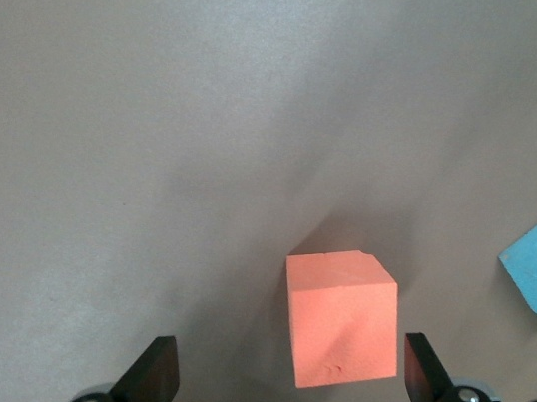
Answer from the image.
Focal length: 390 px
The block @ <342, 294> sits 5.8 cm from the gripper's fingertips.
